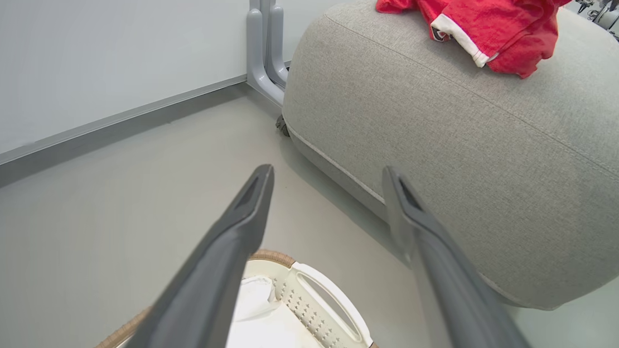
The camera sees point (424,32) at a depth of 36 cm.
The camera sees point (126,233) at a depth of 45 cm.
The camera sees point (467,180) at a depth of 33 cm.
